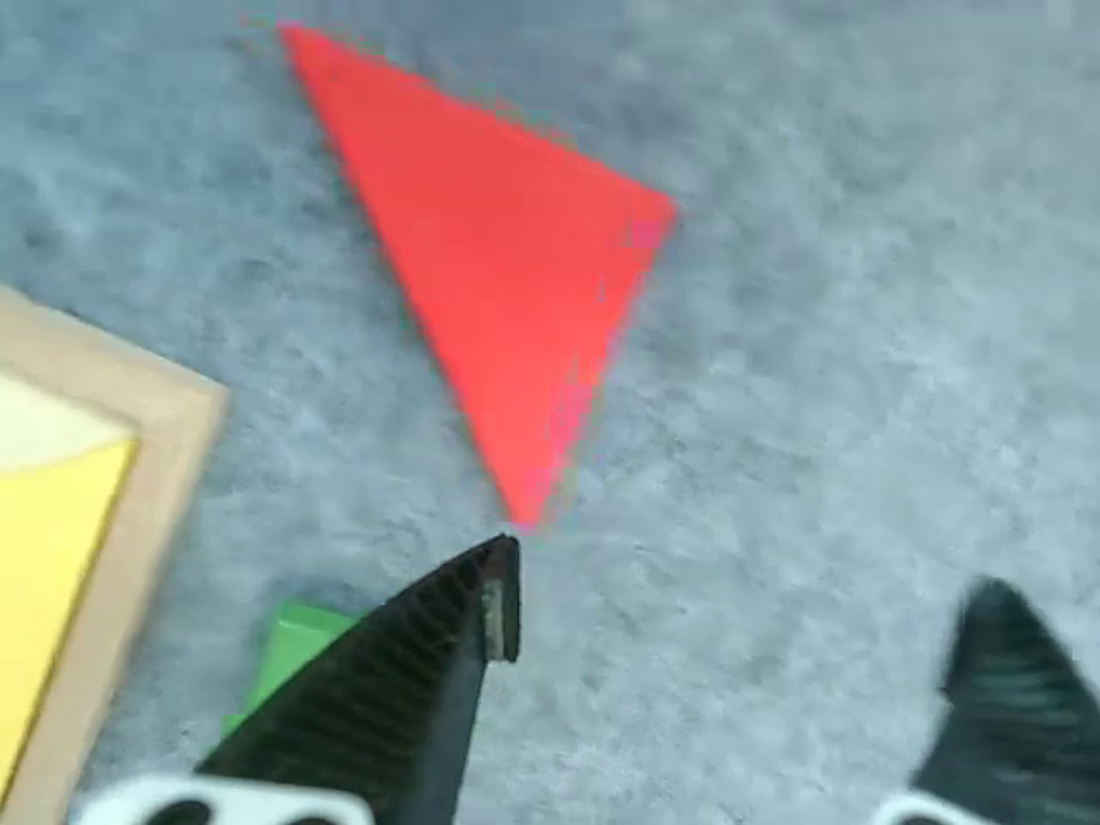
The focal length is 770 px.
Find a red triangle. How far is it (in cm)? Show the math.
Position in the image: (490, 241)
Opposite edges: (399, 279), (619, 173)
Size in pixels = √((619 - 399)² + (279 - 173)²) = 244 px
Actual size ≈ 4.5 cm
Depth = focal length × actual size / size in pixels = 770 × 4.5 / 244 = 14.2 cm
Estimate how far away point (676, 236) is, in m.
0.14
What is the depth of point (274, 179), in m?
0.14
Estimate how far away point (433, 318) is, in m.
0.15
